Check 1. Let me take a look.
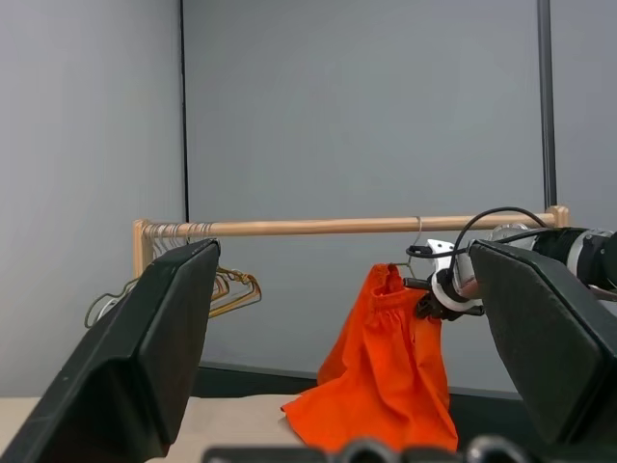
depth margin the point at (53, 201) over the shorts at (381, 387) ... 0.29 m.
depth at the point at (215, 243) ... 0.10 m.
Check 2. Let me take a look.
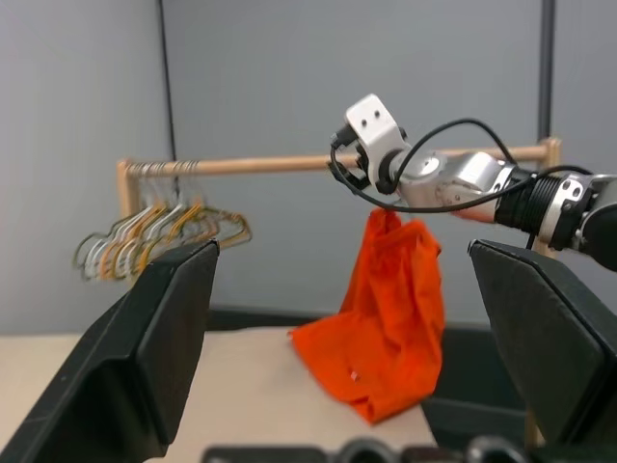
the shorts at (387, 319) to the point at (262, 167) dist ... 0.35 m.
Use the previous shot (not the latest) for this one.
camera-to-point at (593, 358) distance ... 0.06 m.
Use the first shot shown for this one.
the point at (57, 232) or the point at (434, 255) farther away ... The point at (57, 232).
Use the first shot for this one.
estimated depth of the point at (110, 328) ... 0.06 m.
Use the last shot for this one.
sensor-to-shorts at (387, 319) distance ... 0.60 m.
